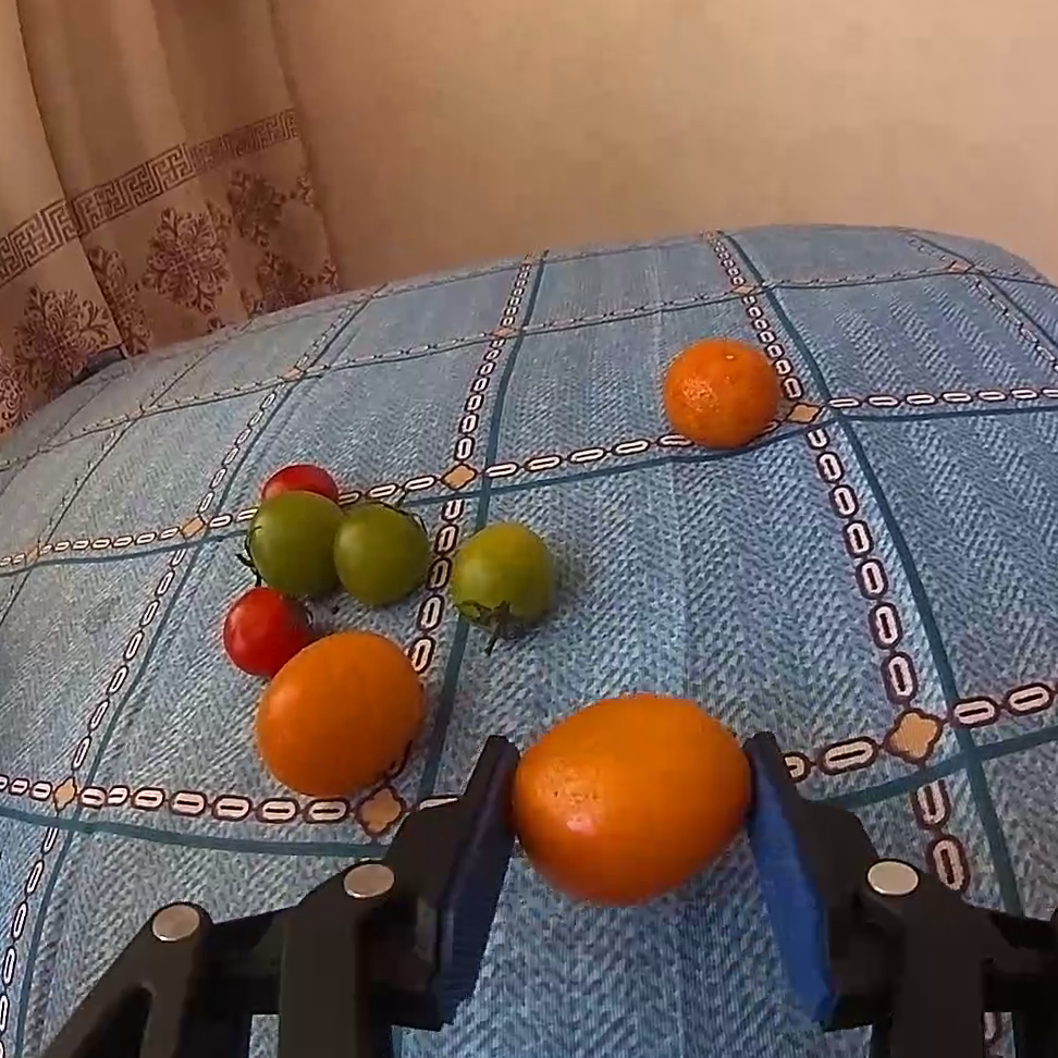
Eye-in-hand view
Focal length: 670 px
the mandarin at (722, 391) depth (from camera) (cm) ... 21
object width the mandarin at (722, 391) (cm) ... 4
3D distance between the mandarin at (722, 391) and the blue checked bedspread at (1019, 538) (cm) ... 10
